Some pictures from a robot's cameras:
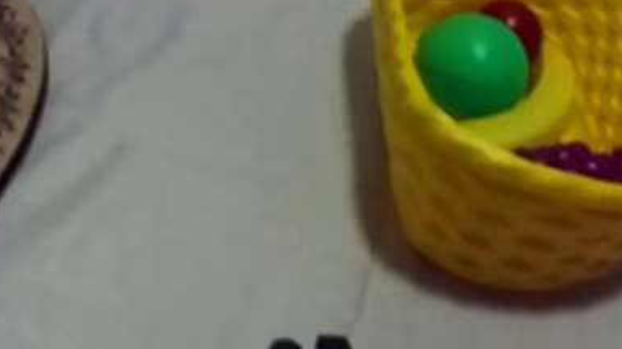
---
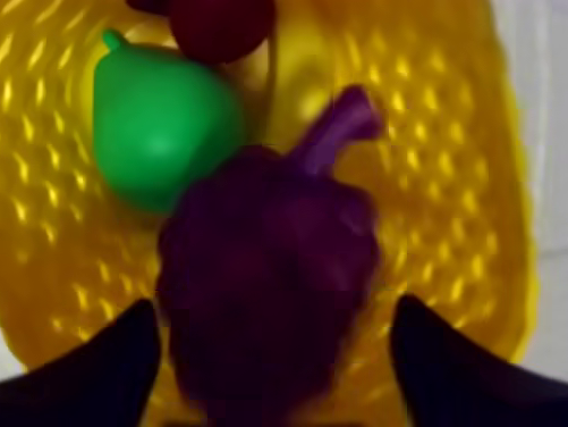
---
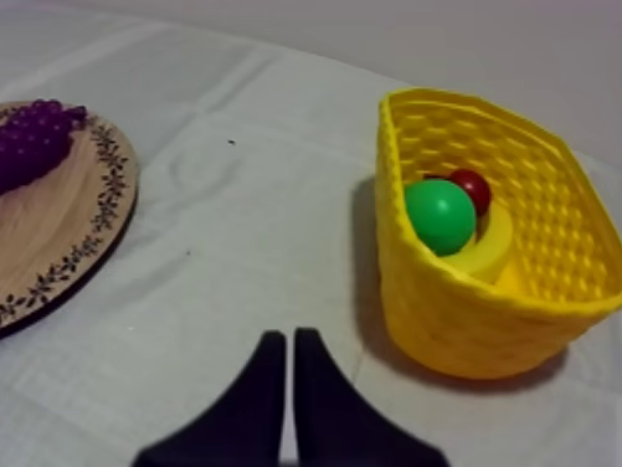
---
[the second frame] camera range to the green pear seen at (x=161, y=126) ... 6.2 inches
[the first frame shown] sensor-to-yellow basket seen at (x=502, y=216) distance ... 9.4 inches
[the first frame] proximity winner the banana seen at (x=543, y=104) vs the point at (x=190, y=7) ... The banana seen at (x=543, y=104)
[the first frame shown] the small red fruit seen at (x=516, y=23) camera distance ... 14.6 inches
